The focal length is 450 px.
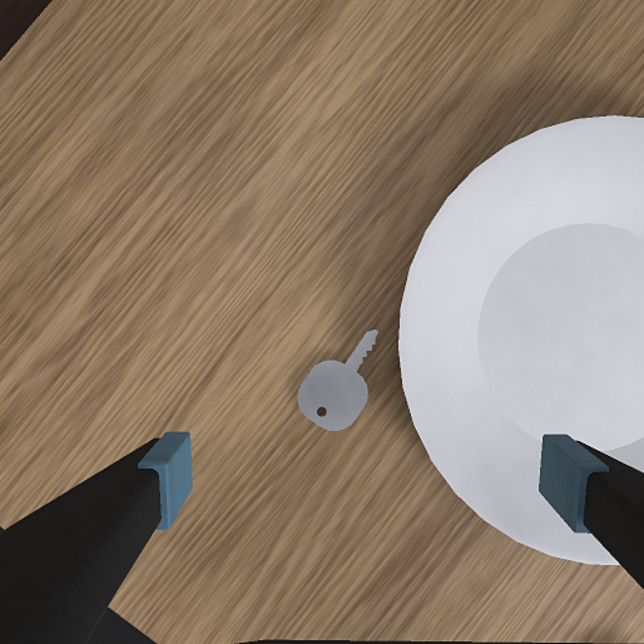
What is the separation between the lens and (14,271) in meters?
0.177

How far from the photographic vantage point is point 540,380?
0.604 ft

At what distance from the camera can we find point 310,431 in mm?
184

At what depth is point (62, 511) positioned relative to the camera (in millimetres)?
85

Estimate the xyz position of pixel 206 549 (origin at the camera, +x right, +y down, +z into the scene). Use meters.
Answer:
(-0.047, 0.091, 0.183)

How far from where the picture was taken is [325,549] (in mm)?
185

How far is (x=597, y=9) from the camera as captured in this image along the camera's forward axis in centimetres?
18.7

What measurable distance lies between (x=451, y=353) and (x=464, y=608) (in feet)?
0.352

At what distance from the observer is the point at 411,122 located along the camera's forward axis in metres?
0.184

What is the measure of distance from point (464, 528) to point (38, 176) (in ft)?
0.733

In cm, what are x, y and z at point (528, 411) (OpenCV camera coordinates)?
(8.5, 3.7, 18.4)

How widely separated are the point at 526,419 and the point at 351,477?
0.076 m

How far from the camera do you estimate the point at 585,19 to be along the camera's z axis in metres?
0.187

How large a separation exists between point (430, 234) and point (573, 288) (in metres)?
0.070
